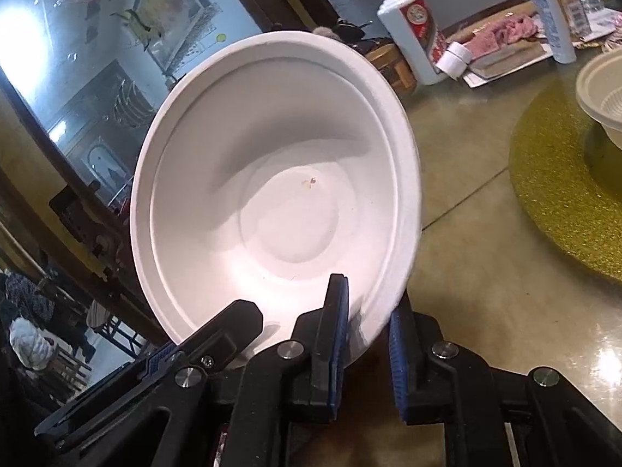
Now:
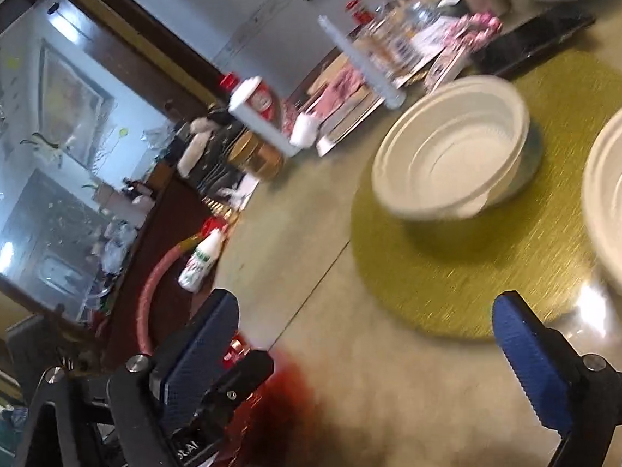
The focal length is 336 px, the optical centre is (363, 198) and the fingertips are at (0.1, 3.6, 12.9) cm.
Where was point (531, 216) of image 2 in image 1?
out of view
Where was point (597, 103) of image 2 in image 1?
out of view
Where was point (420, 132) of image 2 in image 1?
[619, 75]
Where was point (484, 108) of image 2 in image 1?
out of view
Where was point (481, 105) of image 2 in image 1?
out of view
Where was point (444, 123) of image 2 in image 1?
out of view
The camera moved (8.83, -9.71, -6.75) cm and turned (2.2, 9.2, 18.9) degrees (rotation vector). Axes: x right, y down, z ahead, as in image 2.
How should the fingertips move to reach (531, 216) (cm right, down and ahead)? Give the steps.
In image 1: out of view, so can't triangulate
Estimated depth ≈ 23.9 cm
Right of the camera ≈ 13.2 cm
Down from the camera ≈ 1.4 cm
From the fingertips = (right, down, depth) − fingertips = (13.2, 1.4, 23.9) − (0.1, 3.6, 12.9) = (13.1, -2.2, 11.0) cm
If I closed now, would that point be between the fingertips? no
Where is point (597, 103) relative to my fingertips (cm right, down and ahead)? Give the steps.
In image 1: out of view, so can't triangulate
Estimated depth ≈ 24.1 cm
Right of the camera ≈ 21.2 cm
Down from the camera ≈ -8.6 cm
From the fingertips = (right, down, depth) − fingertips = (21.2, -8.6, 24.1) − (0.1, 3.6, 12.9) = (21.1, -12.2, 11.2) cm
If I closed now, would that point be between the fingertips? no
